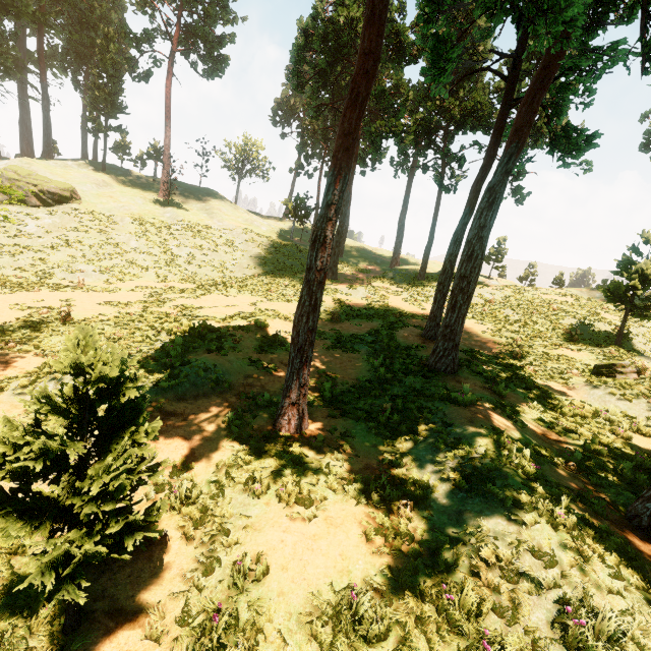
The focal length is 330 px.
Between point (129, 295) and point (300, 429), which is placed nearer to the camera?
point (300, 429)

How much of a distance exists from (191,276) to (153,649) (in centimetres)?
2768

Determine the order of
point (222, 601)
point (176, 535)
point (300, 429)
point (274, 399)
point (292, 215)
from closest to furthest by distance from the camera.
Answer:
point (222, 601)
point (176, 535)
point (300, 429)
point (274, 399)
point (292, 215)

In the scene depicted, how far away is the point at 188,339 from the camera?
483 inches

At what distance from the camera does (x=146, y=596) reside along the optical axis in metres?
4.39

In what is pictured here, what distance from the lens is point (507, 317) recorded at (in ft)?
75.6

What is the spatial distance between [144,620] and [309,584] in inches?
82.6

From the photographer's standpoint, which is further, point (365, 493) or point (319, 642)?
point (365, 493)

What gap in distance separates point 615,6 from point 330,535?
2089cm

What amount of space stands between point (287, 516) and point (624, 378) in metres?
14.9

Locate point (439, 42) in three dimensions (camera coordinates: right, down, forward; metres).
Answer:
(2.36, -5.84, 6.71)

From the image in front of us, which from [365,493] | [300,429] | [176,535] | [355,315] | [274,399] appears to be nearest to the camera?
[176,535]

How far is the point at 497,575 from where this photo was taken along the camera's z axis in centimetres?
455

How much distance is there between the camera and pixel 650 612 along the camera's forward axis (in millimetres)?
4152

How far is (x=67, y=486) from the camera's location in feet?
14.2

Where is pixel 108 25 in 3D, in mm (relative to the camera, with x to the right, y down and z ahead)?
(-31837, -43916, 47719)

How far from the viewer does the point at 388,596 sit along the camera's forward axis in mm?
4398

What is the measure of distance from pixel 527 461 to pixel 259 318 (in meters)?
12.6

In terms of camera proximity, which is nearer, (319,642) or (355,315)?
(319,642)

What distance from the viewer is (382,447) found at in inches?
308

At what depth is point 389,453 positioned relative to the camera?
7617 mm

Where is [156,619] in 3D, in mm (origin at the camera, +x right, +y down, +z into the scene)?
(-2118, 3682, 4070)

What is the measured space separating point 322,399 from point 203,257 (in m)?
24.9
